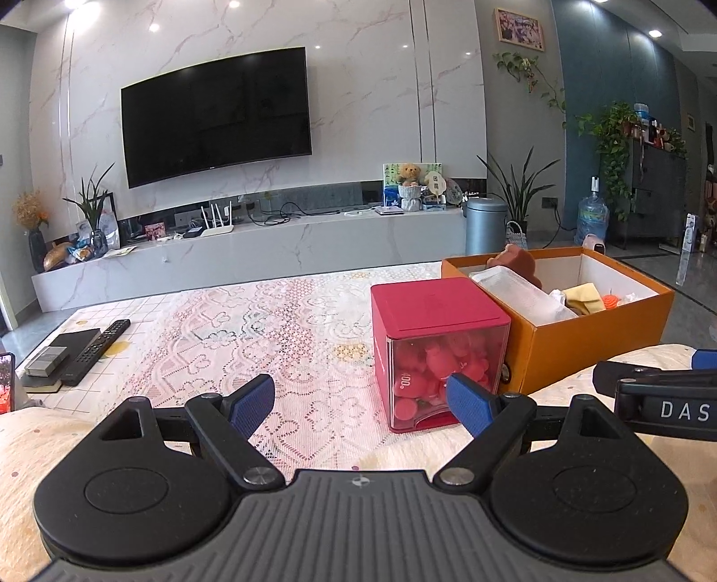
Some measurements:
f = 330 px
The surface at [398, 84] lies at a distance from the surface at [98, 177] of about 212.8 centimetres.
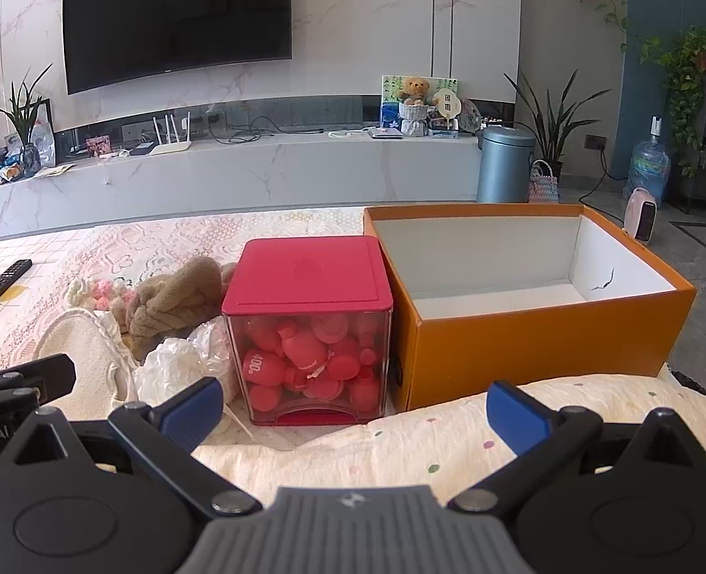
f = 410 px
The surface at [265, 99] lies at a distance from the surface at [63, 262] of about 158.4 centimetres.
